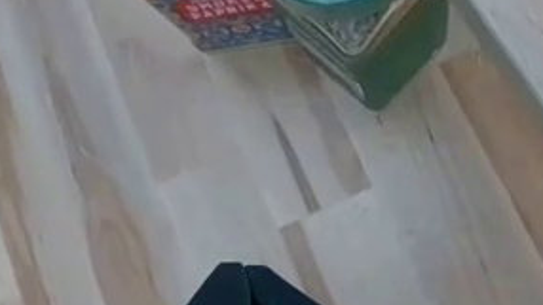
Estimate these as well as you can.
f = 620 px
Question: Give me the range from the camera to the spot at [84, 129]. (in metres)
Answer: 0.295 metres.

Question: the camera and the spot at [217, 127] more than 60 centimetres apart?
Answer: No.

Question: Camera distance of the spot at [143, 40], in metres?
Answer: 0.294 metres.

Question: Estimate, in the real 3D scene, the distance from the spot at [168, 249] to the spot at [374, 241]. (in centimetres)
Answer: 9.1 centimetres.

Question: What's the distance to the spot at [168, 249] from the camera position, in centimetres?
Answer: 27.4 centimetres.

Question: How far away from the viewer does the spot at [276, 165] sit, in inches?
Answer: 10.6 inches.

